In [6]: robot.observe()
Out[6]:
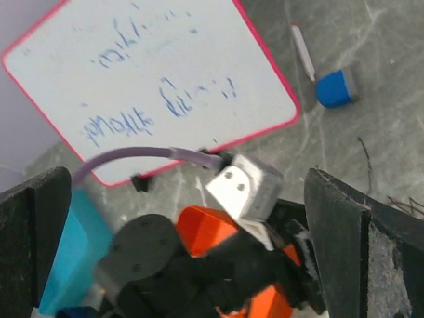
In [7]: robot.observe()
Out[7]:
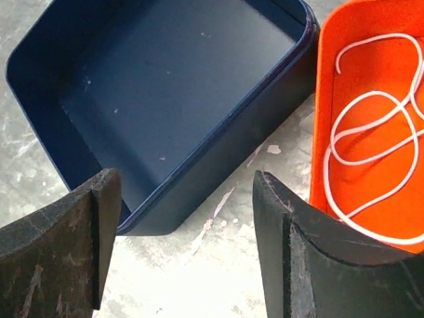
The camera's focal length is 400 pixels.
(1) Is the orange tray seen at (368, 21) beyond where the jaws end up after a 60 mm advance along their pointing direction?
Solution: yes
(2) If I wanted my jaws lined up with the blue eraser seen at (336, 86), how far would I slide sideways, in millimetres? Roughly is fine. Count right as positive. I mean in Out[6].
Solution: 181
